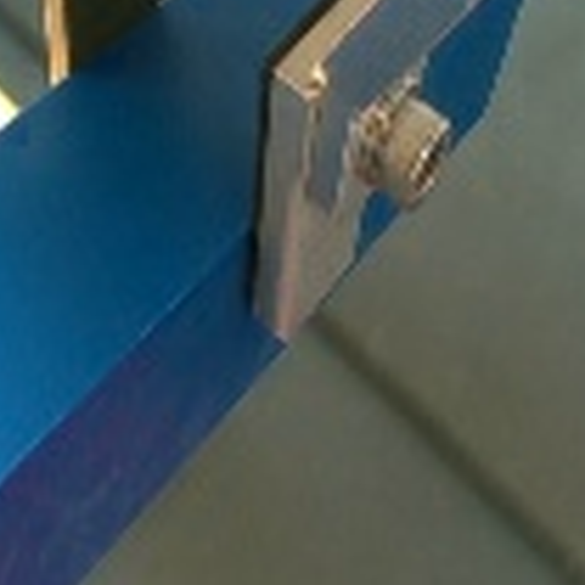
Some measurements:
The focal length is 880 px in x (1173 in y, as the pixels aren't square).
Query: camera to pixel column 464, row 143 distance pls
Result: 41.5 centimetres
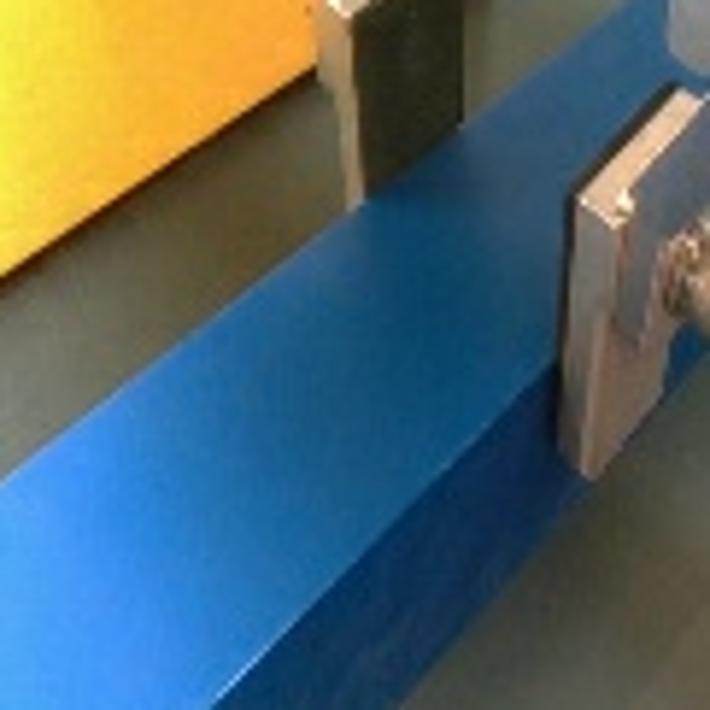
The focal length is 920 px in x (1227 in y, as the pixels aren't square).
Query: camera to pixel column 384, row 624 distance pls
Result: 11.8 centimetres
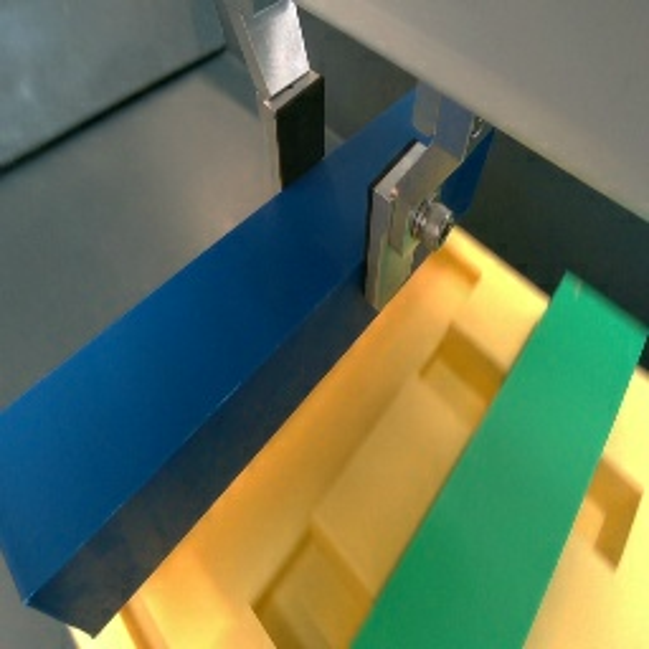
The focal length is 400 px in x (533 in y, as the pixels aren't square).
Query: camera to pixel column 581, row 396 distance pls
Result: 15.3 centimetres
